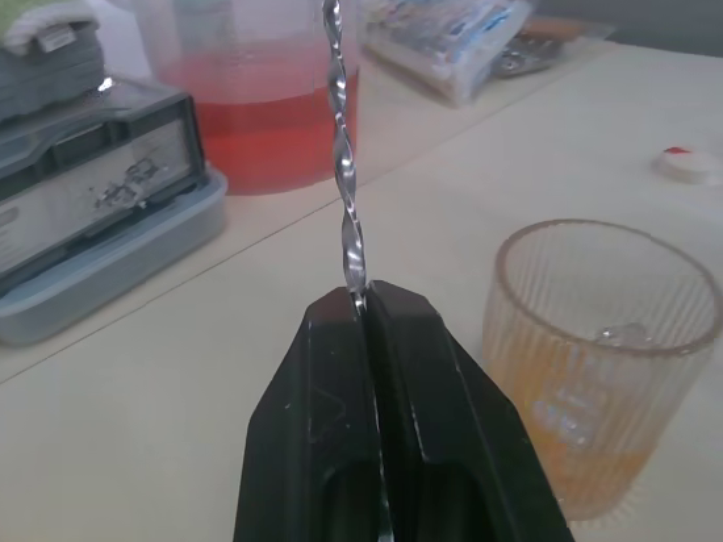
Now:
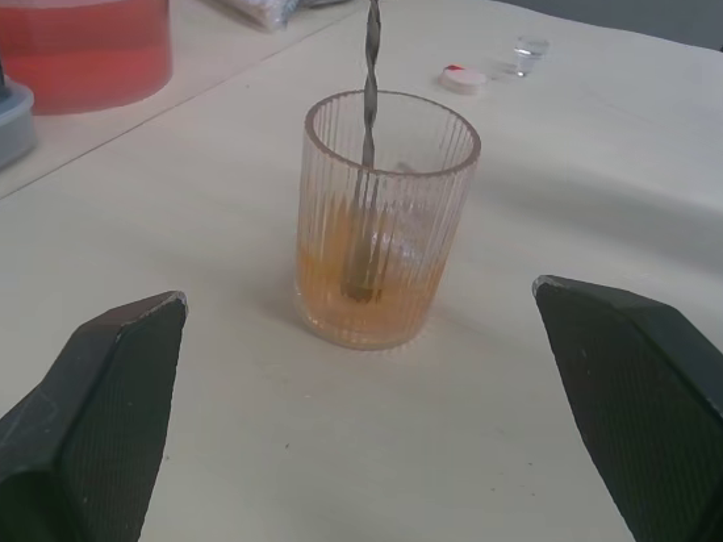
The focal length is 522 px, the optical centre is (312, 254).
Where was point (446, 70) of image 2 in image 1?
[666, 153]
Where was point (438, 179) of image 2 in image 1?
[663, 357]
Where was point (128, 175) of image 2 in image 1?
[304, 264]
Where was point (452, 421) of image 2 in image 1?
out of view
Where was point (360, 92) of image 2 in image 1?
[563, 223]
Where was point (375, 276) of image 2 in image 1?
[566, 446]
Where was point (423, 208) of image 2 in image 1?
[639, 385]
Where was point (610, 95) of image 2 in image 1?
out of view
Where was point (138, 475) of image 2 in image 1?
on the gripper
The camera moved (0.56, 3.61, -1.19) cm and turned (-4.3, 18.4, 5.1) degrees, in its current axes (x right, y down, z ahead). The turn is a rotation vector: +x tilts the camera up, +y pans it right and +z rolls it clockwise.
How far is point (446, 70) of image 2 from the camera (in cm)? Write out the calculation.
In image 1: (666, 153)
Lens distortion: too large to triangulate
Estimated depth ≈ 45.7 cm
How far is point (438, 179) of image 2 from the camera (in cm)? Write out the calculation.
In image 1: (663, 357)
Lens distortion: small
With the camera's turn undone = (663, 357) rotated by (4.3, -18.4, -5.1) degrees = (460, 285)
Disparity in y = 285 - 179 = 106 px
Pixels from centre = 285 - 254 = 31 px
Depth = (focal length * move down - pixels from centre * move ahead) / disparity = (522 * 3.61 - 31 * (-1.19)) / 106 = (1884.42 - (-36.89)) / 106 = 1921.31 / 106 = 18.1 cm
